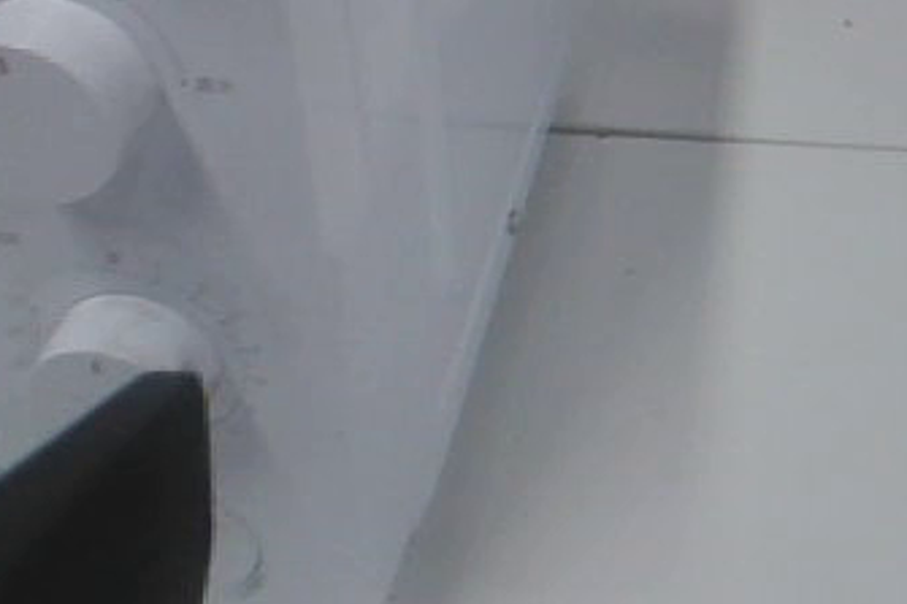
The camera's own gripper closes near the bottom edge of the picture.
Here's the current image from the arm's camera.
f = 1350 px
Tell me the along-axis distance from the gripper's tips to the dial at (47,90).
14.3 cm in the pointing direction.
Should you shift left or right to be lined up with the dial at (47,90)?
Left!
